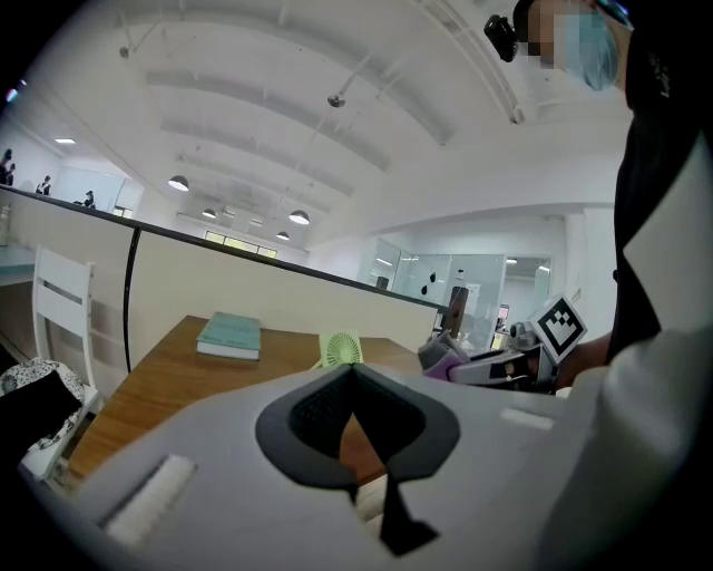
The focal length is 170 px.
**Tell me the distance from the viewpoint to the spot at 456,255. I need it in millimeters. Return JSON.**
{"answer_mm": 3868}

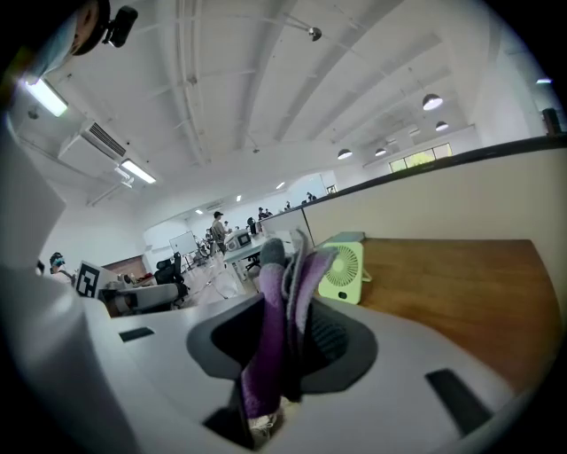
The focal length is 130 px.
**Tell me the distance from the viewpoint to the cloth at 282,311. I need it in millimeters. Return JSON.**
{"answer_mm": 86}

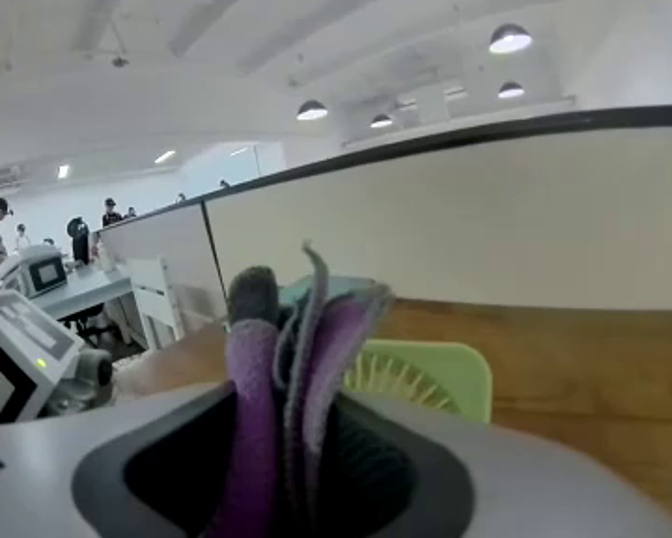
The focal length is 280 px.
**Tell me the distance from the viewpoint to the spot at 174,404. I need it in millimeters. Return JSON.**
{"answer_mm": 78}

